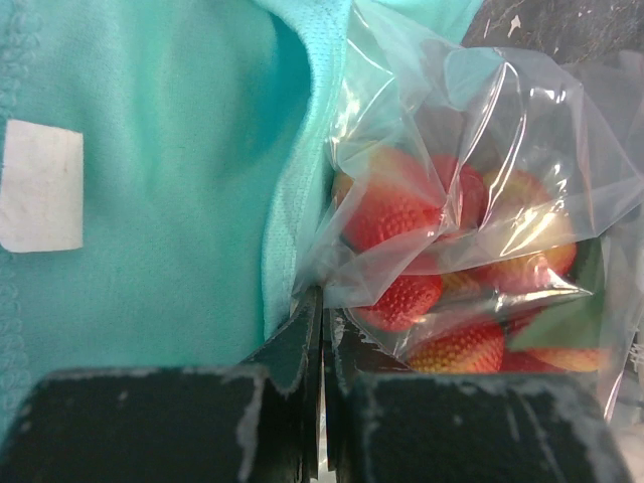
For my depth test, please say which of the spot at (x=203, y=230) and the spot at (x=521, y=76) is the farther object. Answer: The spot at (x=521, y=76) is the more distant one.
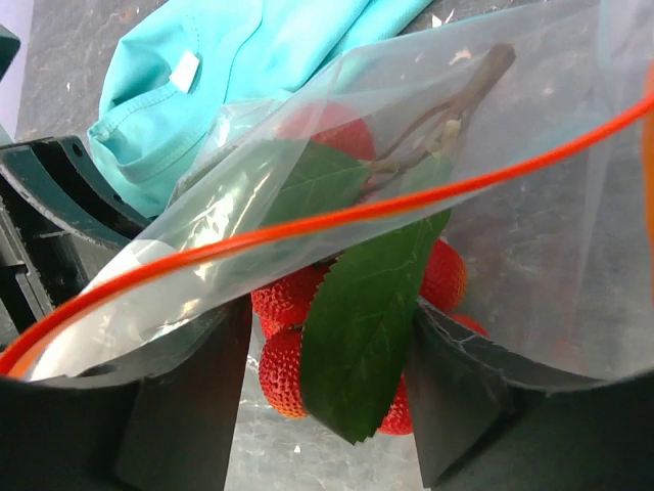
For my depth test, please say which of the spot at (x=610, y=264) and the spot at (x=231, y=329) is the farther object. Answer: The spot at (x=610, y=264) is the more distant one.
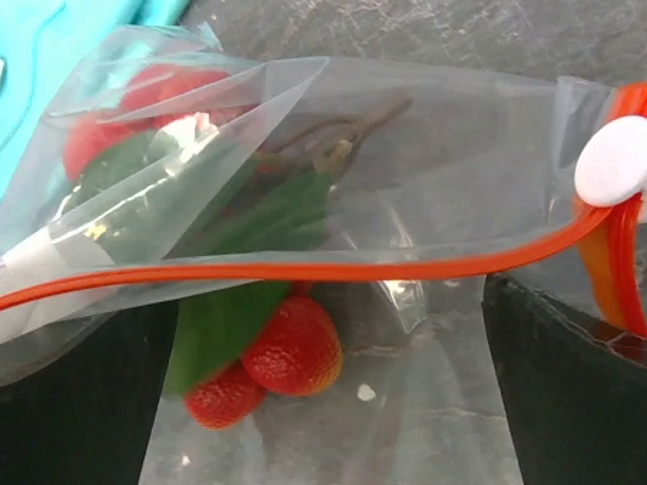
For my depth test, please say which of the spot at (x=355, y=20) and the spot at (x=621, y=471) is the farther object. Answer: The spot at (x=355, y=20) is the more distant one.
